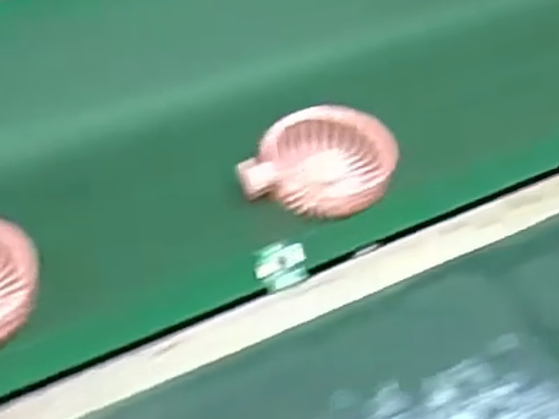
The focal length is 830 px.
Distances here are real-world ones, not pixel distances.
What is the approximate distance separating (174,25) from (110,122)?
4.72 inches

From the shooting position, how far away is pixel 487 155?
31.67 inches

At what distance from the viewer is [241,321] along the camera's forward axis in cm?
51.6

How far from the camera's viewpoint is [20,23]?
0.799 meters

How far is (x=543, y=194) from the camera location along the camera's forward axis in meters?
0.597

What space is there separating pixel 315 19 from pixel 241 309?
46.4 cm

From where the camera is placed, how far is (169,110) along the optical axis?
34.79 inches

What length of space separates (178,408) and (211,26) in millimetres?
513

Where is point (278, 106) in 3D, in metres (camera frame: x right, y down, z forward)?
(-0.001, -0.113, 0.902)

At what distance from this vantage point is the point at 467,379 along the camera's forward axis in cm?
48.0

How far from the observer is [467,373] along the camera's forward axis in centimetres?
48.1

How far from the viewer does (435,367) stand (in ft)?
1.584

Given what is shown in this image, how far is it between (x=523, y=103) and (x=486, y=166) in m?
0.083

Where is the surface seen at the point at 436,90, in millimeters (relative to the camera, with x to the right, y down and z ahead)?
(166, -126, 859)

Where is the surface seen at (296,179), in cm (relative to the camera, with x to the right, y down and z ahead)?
(1.3, -2.1, 58.4)

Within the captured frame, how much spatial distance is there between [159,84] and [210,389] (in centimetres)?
47.9

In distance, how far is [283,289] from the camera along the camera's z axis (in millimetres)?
538
